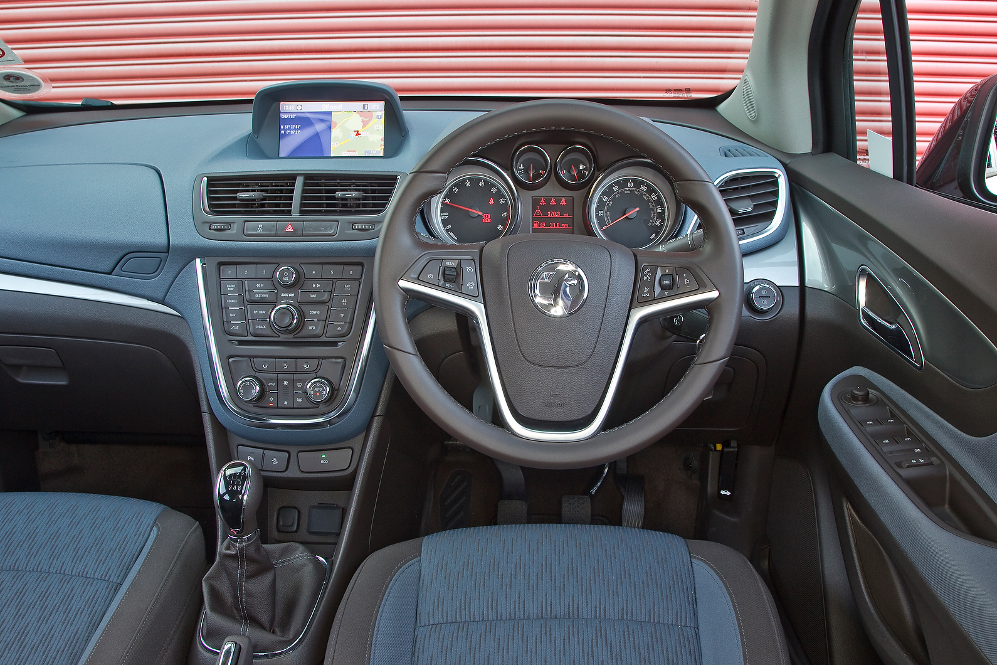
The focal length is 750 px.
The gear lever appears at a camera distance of 79.7 centimetres.
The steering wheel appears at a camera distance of 76.7 centimetres.
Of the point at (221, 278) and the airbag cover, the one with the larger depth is the point at (221, 278).
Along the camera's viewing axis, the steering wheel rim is 76.9 centimetres out.
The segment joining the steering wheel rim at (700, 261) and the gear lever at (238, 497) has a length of 54.2 centimetres.
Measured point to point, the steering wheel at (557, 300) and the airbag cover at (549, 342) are 4.3 centimetres apart.
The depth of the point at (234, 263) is 96.6 centimetres.
